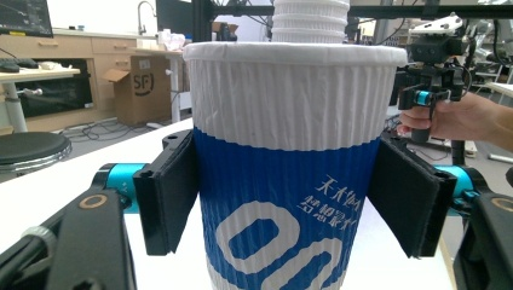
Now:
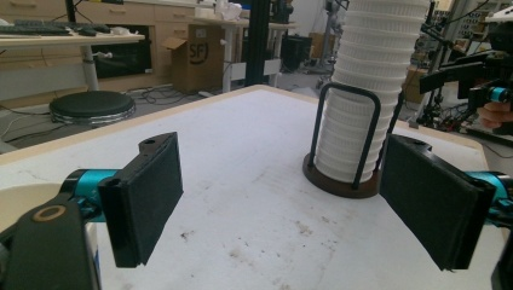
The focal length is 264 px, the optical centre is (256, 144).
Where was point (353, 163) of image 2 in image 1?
hidden
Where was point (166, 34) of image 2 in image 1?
[107, 66]
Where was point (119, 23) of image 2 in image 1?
[50, 57]
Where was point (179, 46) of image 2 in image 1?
[122, 78]
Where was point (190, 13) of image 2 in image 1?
[132, 45]
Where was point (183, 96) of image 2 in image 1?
[129, 129]
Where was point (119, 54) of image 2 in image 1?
[53, 90]
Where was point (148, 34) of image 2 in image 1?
[85, 67]
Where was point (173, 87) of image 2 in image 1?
[118, 121]
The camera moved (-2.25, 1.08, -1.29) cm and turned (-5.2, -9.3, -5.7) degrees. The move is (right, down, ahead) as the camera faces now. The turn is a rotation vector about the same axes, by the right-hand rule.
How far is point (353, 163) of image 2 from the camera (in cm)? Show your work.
In image 1: hidden, so can't triangulate
Depth by eye ≈ 31.1 cm
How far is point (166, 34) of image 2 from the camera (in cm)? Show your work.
In image 1: (107, 66)
Lens distortion: small
With the camera's turn undone = (107, 66) rotated by (5.2, 9.3, 5.7) degrees = (164, 34)
Parallax in x = 164 - 166 = -2 px, too small to triangulate
Depth by eye ≈ 268.3 cm
